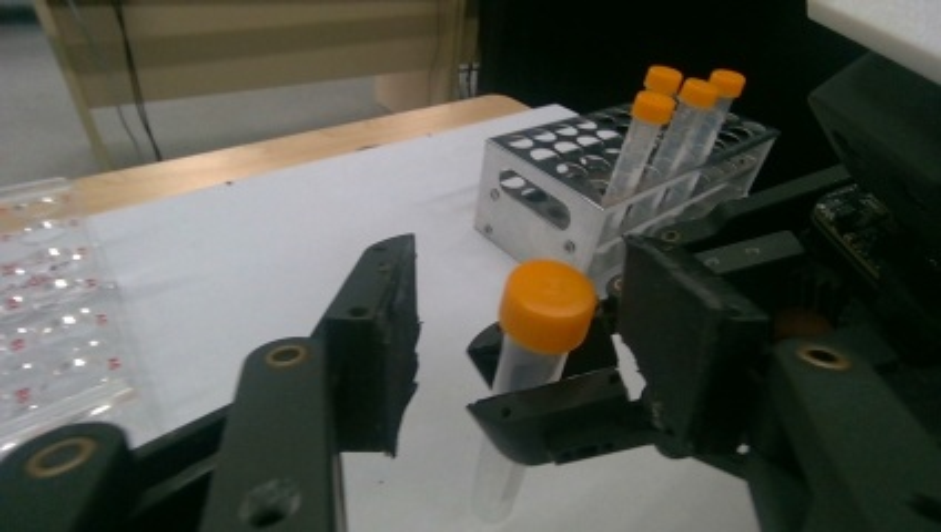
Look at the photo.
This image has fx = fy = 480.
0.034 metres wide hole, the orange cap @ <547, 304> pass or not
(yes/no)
Yes
